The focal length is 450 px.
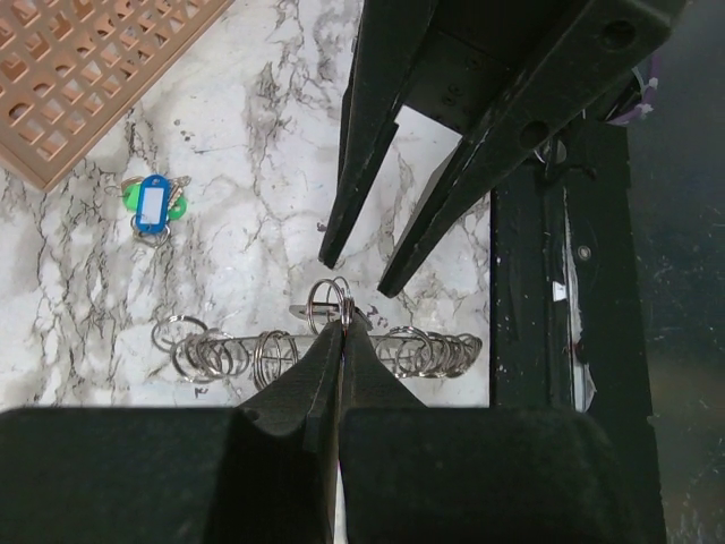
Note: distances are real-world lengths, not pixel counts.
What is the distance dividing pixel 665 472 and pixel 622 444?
0.118 feet

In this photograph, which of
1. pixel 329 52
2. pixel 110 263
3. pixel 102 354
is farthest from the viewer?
pixel 329 52

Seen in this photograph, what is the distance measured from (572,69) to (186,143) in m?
0.330

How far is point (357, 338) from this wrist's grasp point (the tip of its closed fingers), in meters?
0.021

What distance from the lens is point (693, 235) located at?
1.270 feet

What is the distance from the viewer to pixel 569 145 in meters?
0.396

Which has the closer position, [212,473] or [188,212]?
[212,473]

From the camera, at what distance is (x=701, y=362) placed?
352 mm

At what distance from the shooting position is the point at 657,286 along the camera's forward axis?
14.51 inches

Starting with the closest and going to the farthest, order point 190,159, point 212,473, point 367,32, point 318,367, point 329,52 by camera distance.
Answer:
1. point 212,473
2. point 318,367
3. point 367,32
4. point 190,159
5. point 329,52

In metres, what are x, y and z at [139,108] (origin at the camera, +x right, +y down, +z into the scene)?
(-0.192, -0.143, 0.373)

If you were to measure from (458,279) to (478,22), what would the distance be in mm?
238

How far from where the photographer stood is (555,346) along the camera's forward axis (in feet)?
1.133

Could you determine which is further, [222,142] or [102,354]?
[222,142]

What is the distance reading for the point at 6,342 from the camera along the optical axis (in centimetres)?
30.5

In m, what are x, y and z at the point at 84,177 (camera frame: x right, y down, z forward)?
(-0.224, -0.079, 0.348)

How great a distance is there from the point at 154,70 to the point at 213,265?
7.28 inches

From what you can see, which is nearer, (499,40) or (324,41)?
(499,40)

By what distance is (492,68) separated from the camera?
14.7cm

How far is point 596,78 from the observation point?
0.371ft

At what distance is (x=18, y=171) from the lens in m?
0.314

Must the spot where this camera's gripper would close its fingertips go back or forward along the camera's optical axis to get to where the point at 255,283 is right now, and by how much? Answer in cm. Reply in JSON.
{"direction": "forward", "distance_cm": 18.8}

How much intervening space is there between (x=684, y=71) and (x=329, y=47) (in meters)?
0.359

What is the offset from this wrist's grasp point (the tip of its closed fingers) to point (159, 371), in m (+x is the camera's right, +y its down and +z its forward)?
(-0.139, 0.047, 0.161)

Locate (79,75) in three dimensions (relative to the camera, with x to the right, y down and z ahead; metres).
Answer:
(-0.206, -0.146, 0.316)

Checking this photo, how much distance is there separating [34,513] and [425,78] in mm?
172

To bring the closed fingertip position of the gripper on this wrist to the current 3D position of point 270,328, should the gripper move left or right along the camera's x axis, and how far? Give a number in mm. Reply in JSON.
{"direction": "left", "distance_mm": 64}
